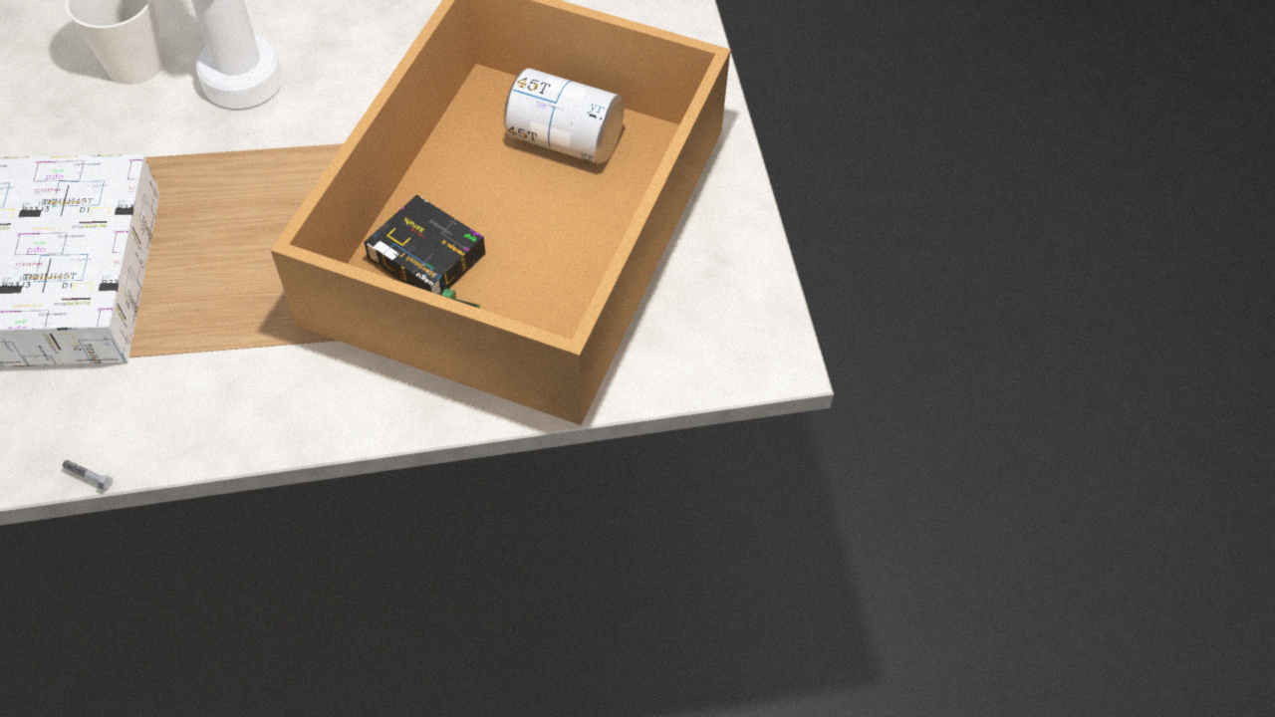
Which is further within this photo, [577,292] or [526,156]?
[526,156]

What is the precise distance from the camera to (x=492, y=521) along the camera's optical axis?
6.056 ft

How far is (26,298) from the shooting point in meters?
1.228

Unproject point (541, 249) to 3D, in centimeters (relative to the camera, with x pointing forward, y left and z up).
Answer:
(134.6, 9.7, 11.1)

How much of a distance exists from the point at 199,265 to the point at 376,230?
17.7 cm

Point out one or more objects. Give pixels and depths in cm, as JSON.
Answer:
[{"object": "cup", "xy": [124, 42], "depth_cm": 140.2}, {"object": "box", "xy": [424, 247], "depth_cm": 130.7}]

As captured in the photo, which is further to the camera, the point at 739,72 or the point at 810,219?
the point at 739,72

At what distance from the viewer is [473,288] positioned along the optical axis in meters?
1.317

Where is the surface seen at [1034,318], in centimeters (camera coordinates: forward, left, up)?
(205.8, -61.5, 6.3)

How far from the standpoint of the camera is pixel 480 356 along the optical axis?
3.946 ft

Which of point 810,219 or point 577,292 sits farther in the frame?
point 810,219

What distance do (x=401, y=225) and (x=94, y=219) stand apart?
0.293m

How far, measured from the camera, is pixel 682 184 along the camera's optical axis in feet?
4.370

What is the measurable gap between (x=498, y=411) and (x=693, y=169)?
1.081 feet

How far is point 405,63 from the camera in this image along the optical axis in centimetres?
132.2

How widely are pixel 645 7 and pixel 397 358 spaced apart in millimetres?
553

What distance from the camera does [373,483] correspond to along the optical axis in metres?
1.874

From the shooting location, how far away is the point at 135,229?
129.7cm
